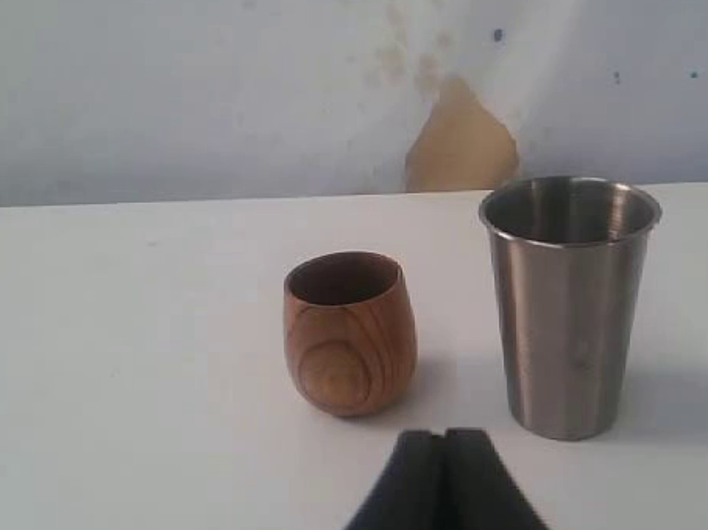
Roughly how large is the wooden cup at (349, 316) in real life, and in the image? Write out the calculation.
True size ≈ 9.4 cm
Endpoints: (346, 253), (354, 415)
Size in the image = √((354 - 346)² + (415 - 253)²) = 162 px
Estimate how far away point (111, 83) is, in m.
0.69
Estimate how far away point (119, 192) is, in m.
0.74
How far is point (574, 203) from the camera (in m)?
0.42
